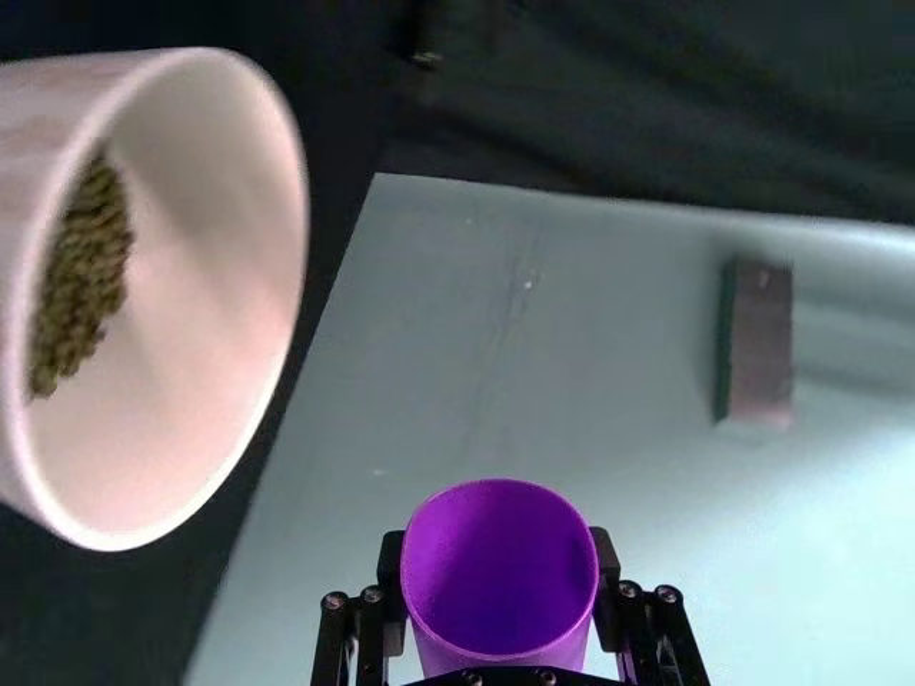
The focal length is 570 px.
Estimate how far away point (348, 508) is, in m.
0.713
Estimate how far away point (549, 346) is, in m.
0.802
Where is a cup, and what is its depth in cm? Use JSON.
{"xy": [109, 460], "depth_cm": 17.2}
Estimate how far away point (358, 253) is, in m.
0.852
